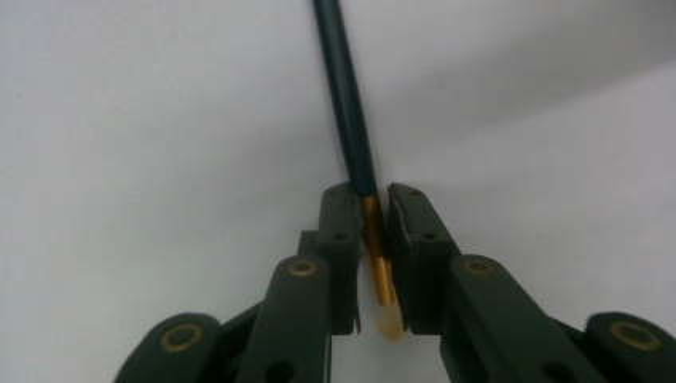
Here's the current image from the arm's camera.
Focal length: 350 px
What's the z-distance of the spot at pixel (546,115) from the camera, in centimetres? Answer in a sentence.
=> The spot at pixel (546,115) lies at roughly 10.2 cm from the camera.
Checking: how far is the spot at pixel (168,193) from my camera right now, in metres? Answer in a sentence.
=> The camera sees the spot at pixel (168,193) at a depth of 0.105 m.
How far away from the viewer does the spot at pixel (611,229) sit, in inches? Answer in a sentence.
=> Relative to the camera, the spot at pixel (611,229) sits at a depth of 4.4 in.
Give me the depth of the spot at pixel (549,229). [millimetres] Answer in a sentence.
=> In camera coordinates, the spot at pixel (549,229) has a depth of 111 mm.
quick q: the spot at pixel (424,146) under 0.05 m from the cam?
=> No.
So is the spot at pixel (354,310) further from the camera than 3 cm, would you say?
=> Yes.
